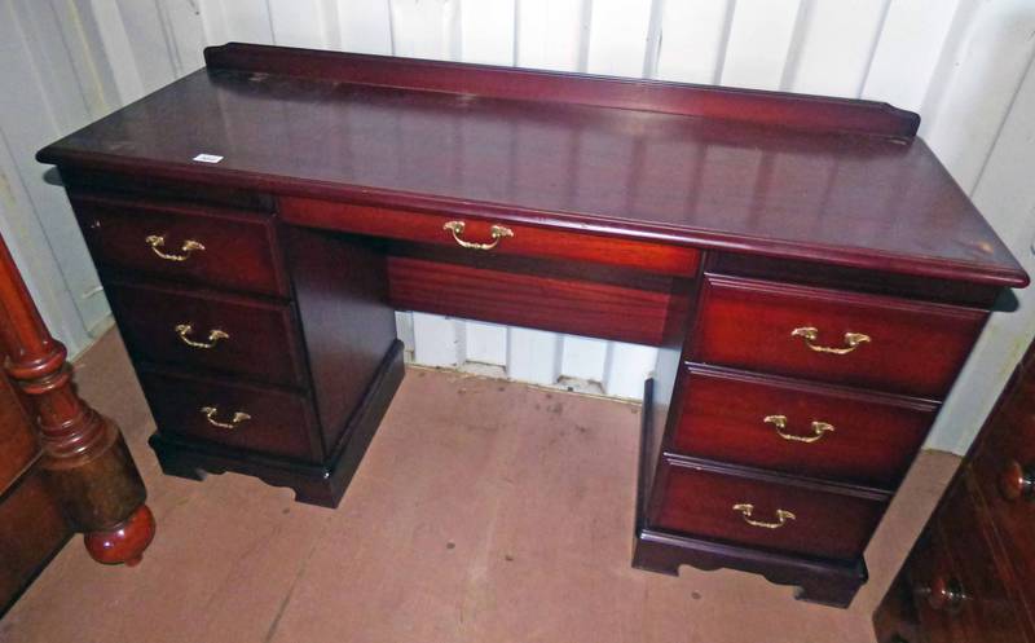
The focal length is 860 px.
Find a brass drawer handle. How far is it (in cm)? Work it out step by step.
Pixel: (474, 245)
Endpoints: (443, 229), (512, 236)
Apparent span = sqrt((512 - 443)**2 + (236 - 229)**2) = 69 px
Actual span ~ 9.9 cm
Depth = focal length * actual span / apparent span = 860 * 9.9 / 69 = 123.4 cm
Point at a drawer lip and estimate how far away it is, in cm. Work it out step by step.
Pixel: (507, 246)
Endpoints: (278, 207), (701, 258)
Apparent span = sqrt((701 - 278)**2 + (258 - 207)**2) = 426 px
Actual span ~ 61.0 cm
Depth = focal length * actual span / apparent span = 860 * 61.0 / 426 = 123.1 cm
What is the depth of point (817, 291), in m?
1.172
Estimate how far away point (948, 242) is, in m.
1.146
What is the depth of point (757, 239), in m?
1.134
